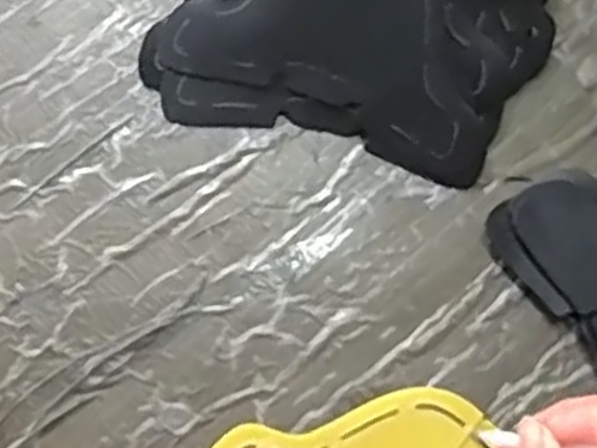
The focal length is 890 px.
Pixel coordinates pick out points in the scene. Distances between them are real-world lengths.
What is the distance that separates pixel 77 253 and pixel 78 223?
0.040 ft

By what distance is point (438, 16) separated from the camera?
35.8 centimetres

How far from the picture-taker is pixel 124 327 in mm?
357

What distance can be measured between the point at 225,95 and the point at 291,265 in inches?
3.00

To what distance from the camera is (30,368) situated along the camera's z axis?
13.82 inches

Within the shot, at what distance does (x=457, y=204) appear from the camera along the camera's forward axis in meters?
0.372

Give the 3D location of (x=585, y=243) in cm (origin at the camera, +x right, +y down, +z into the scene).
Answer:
(11.4, 0.7, 36.0)

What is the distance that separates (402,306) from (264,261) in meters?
0.058

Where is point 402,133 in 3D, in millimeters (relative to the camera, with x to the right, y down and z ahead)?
(43, -38, 369)

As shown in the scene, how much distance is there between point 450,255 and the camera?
0.368m

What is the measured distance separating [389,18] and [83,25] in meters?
0.133

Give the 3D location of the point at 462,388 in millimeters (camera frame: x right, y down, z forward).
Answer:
(64, 63, 358)

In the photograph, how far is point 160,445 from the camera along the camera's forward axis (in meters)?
0.349

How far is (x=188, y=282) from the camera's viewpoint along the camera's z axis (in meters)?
0.361

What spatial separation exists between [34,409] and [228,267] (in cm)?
9.1

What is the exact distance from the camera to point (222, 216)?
0.368 meters

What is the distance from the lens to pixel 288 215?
0.369m

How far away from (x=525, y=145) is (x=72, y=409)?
212mm
